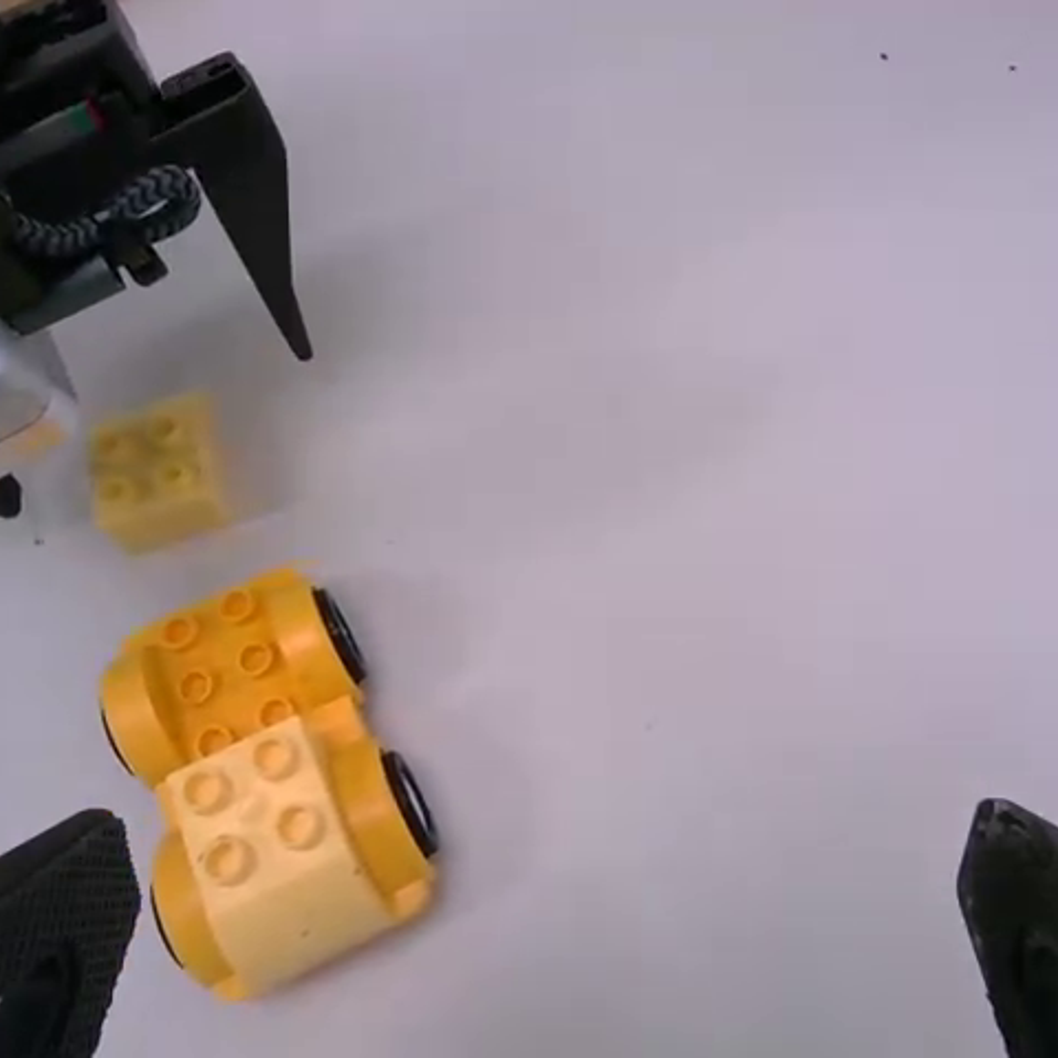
In reality, the yellow block seen at column 164, row 472 is 36 mm wide.
From the viewpoint of this photo, the paler block seen at column 274, row 847 is 178 mm away.
